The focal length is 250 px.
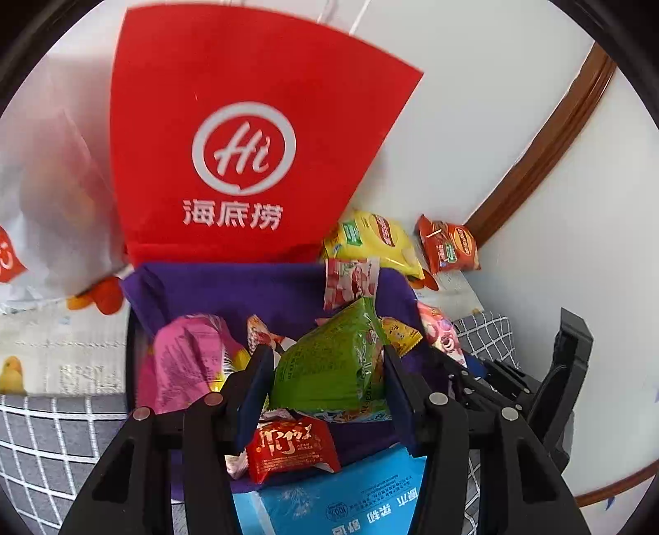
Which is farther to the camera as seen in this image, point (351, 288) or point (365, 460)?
point (351, 288)

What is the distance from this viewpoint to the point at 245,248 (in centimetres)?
25.6

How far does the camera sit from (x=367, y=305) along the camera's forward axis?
12.2 centimetres

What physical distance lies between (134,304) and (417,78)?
0.308 m

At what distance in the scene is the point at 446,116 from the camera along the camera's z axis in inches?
11.56

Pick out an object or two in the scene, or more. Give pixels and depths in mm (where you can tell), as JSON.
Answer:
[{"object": "purple cloth", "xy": [246, 288], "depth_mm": 267}, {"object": "red paper bag", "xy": [246, 135], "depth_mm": 162}, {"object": "white plastic bag", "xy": [50, 193]}, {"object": "blue pack", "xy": [350, 498], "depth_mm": 131}, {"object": "green snack packet", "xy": [329, 366], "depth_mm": 89}]

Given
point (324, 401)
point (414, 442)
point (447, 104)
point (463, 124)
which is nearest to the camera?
point (414, 442)

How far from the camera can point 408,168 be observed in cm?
37.5

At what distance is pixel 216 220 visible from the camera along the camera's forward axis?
21.8 centimetres

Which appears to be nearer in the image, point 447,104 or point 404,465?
point 404,465

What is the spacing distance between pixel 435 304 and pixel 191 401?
1.245 ft

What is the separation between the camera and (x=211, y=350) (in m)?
0.163

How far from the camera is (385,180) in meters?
0.385

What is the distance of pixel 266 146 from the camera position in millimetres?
175

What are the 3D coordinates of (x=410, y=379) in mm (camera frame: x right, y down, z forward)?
(32, 34, 85)

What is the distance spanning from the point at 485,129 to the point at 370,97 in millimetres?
334

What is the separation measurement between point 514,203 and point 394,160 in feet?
1.202

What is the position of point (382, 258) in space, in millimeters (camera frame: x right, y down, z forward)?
(83, -40, 359)
